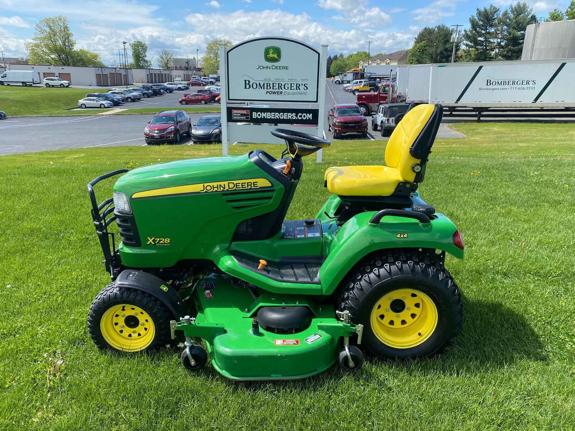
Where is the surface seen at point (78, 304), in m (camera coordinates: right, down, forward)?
(-1.98, 0.84, 3.65)

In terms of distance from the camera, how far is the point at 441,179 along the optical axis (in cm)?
768

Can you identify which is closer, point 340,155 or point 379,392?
point 379,392

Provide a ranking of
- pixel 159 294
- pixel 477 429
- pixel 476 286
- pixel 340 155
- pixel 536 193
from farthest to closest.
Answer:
pixel 340 155, pixel 536 193, pixel 476 286, pixel 159 294, pixel 477 429

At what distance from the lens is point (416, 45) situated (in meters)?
78.6

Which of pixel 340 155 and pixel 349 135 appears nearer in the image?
pixel 340 155

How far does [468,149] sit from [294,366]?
43.9ft

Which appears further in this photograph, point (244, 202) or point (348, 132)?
point (348, 132)

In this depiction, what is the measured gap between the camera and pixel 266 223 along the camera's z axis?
10.3 feet

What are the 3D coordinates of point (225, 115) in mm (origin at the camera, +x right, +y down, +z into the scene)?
(-1481, -2398, 9234)

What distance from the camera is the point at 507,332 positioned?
127 inches

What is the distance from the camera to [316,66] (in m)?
8.91

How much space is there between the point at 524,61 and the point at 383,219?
24327 millimetres

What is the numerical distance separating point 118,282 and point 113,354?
558mm

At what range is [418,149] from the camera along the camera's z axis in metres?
3.03

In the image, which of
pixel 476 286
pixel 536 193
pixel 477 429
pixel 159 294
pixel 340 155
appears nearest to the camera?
pixel 477 429

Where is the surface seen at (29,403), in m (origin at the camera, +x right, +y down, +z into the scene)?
(-1.69, 1.23, 2.53)

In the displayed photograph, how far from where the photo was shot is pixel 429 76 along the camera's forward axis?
2416 cm

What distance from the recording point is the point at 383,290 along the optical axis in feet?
9.25

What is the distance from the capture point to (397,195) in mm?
3277

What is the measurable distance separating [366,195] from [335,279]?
78 centimetres

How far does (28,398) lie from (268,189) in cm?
215

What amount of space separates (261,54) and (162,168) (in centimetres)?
657
